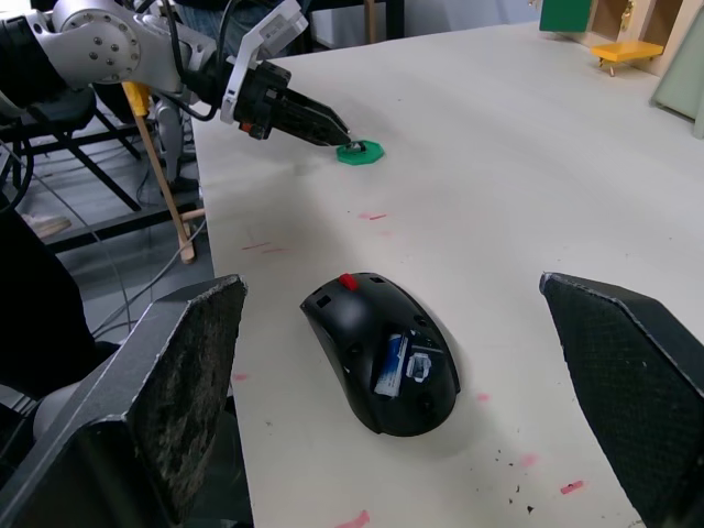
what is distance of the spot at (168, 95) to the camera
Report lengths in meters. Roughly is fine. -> Around 0.40 m.
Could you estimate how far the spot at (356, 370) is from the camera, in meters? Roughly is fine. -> That's 0.22 m.
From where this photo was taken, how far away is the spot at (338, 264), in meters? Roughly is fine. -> About 0.31 m from the camera.
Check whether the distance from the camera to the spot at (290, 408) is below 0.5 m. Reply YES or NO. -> YES
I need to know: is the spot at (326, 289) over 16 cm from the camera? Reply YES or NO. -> YES
